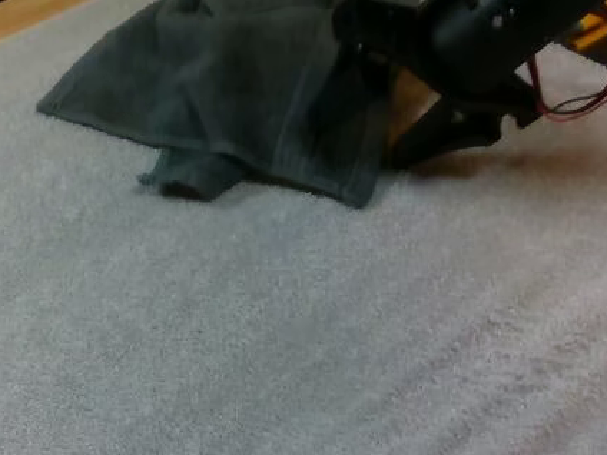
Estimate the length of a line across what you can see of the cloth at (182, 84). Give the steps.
Physical size ≈ 23.0 cm
Endpoints: (61, 80), (388, 92)
Apparent size = √((388 − 61)² + (92 − 80)²) = 327 px
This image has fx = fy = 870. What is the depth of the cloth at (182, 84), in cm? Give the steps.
Distance = focal length × physical size / apparent size = 870 × 23.0 / 327 = 61.2 cm
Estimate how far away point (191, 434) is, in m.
0.45
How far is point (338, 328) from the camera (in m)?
0.50
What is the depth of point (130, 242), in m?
0.54
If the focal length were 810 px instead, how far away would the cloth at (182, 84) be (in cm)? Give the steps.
Distance = focal length × physical size / apparent size = 810 × 23.0 / 327 = 57.0 cm
